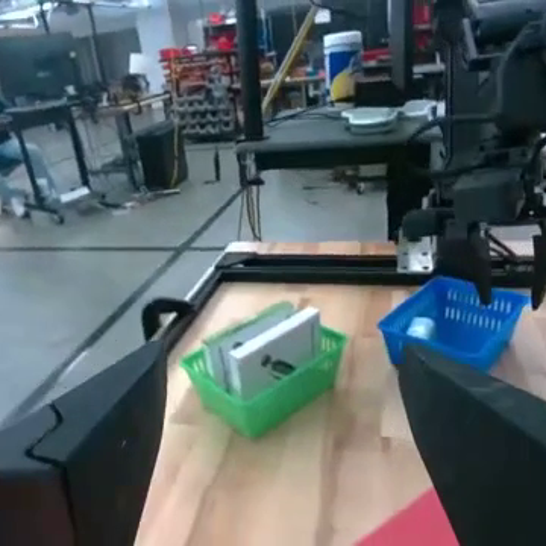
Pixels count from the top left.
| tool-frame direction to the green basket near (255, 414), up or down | Down. |
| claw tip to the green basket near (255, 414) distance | 37.2 centimeters. |
